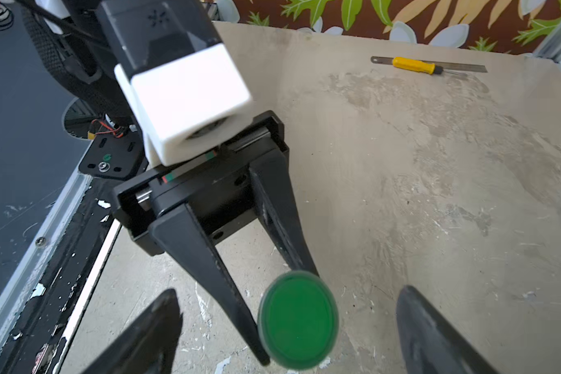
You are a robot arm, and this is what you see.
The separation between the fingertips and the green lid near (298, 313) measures 2.0 cm.
